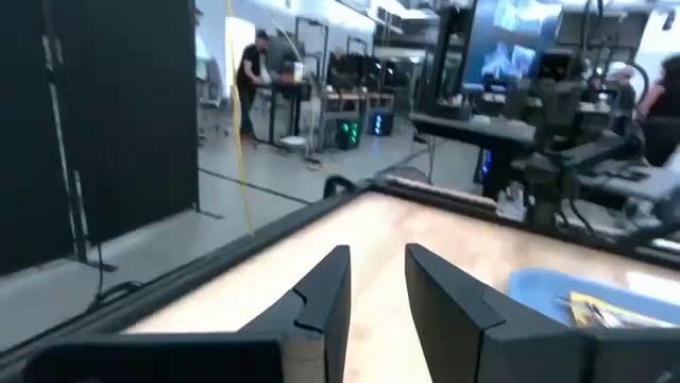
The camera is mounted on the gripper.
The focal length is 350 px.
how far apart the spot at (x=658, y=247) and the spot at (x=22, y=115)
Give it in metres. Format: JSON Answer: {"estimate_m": 2.29}
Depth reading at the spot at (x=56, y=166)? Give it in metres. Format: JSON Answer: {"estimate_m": 1.71}
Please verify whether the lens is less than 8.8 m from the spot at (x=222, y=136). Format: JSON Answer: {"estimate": true}
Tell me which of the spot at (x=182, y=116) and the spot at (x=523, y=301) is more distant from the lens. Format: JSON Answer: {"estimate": "spot at (x=182, y=116)"}
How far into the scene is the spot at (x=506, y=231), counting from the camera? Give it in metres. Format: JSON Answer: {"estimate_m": 0.68}
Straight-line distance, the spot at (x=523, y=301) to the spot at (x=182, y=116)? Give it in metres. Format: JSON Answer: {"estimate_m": 2.56}
